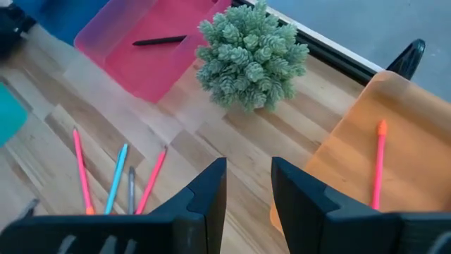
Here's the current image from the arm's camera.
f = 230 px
hand lateral shift for the pink pencil at [157, 168] (metres; count right as positive) = -0.134
hand lateral shift for the teal pen at [122, 154] (metres; count right as positive) = -0.201
tool tip to the teal pen at [122, 154] along axis (metres) = 0.264
the pink pencil at [157, 168] ahead of fingertips along the gripper's pointing direction (metres) = 0.242
